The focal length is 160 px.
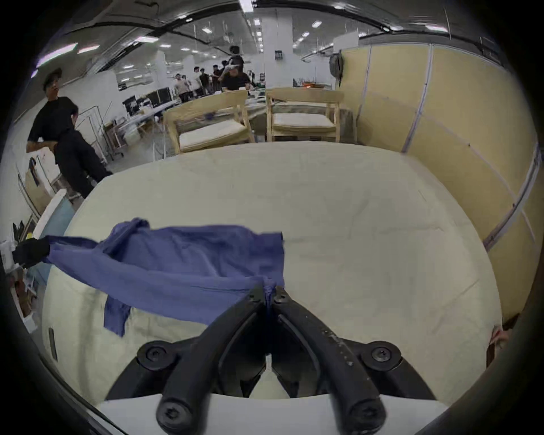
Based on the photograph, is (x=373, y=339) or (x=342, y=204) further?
(x=342, y=204)

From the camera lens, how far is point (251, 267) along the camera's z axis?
0.29 m

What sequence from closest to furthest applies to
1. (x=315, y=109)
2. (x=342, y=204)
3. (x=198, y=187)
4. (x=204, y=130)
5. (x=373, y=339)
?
(x=373, y=339) → (x=342, y=204) → (x=198, y=187) → (x=204, y=130) → (x=315, y=109)

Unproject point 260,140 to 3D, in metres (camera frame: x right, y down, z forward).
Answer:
(-0.127, -0.849, 1.621)

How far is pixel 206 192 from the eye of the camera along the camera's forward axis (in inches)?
17.69

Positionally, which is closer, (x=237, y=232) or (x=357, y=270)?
(x=357, y=270)

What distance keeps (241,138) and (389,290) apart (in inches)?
44.83

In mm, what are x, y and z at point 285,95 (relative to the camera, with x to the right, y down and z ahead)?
(78, -735, 781)

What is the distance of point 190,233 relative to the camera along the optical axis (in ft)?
1.04

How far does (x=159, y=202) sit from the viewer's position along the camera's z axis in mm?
435

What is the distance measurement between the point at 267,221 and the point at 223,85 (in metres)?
3.00

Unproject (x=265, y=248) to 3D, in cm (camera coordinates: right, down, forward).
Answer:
(-1.4, 6.0, 31.6)

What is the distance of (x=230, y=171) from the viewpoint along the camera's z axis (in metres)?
0.52

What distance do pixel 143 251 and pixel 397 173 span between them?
2.876ft

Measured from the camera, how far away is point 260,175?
491mm

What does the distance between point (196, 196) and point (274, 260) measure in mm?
309

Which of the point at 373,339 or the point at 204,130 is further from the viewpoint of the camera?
the point at 204,130

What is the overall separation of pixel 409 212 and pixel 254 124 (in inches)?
61.08

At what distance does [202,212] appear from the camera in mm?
396

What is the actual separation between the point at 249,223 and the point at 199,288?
18.4cm

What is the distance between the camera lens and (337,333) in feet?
0.67

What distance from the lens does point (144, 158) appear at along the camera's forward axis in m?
2.14

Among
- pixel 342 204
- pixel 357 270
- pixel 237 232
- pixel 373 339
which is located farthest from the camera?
pixel 342 204
